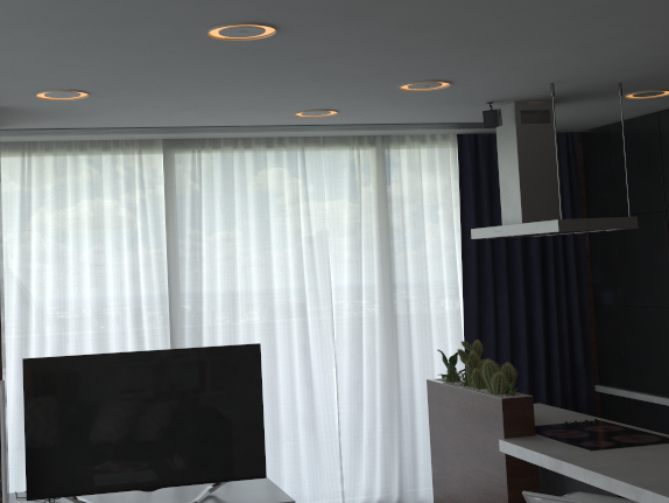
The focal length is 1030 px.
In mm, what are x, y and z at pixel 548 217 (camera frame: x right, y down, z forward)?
(1192, -193, 5842)

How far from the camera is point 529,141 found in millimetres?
5820

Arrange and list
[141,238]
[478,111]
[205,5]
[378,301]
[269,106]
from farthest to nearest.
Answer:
[378,301] → [141,238] → [478,111] → [269,106] → [205,5]

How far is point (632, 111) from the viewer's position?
652 centimetres

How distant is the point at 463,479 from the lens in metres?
5.94

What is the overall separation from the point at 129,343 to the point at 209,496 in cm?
151

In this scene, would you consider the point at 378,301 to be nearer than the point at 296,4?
No

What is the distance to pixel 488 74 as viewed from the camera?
488 centimetres

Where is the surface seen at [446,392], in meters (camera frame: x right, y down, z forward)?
(0.65, 0.82, 6.11)

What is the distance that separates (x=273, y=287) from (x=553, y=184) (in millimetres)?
2032

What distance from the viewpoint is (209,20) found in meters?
3.50

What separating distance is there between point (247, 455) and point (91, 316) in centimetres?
172

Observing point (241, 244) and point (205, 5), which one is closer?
point (205, 5)

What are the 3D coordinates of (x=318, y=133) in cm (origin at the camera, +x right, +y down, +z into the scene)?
(-10, -78, 677)

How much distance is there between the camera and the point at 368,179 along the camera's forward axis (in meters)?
7.09

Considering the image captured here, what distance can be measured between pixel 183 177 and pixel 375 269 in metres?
1.47

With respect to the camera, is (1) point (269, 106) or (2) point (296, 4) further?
(1) point (269, 106)

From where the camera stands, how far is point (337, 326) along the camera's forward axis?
700cm

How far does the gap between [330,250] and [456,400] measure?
1520 millimetres

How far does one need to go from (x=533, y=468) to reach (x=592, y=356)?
223cm

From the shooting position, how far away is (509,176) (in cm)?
590

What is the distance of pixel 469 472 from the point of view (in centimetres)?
586

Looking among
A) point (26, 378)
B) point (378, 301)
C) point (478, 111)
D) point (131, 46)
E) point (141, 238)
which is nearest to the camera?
point (131, 46)
